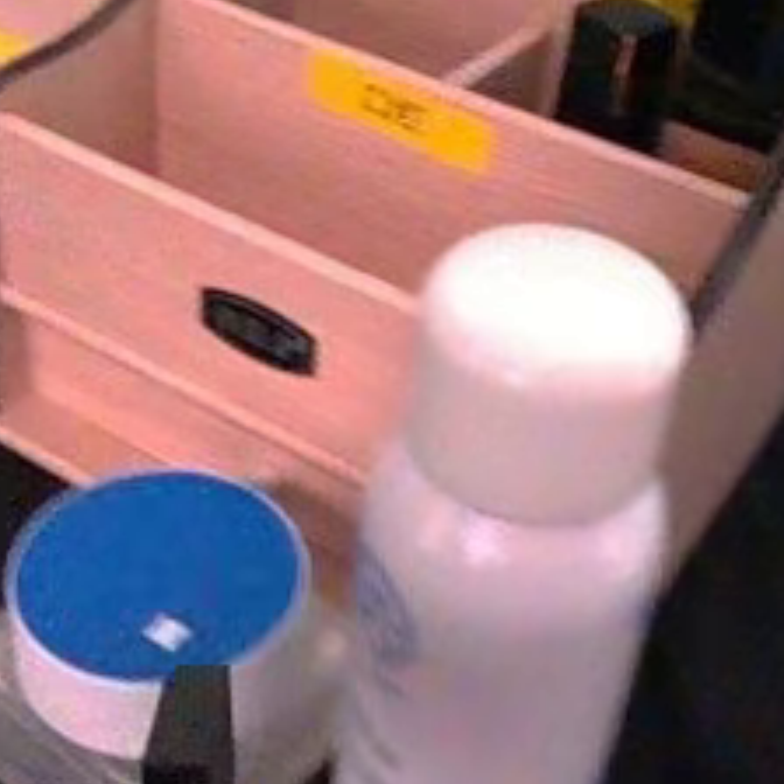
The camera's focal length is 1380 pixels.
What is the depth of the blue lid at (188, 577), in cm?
24.4
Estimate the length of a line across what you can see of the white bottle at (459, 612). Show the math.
Physical size ≈ 4.2 cm
Endpoints: (353, 600), (645, 633)
Size in pixels = √((645 − 353)² + (633 − 600)²) = 294 px
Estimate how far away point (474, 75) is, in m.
0.330
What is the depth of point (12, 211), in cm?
31.9
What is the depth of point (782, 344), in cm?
34.8
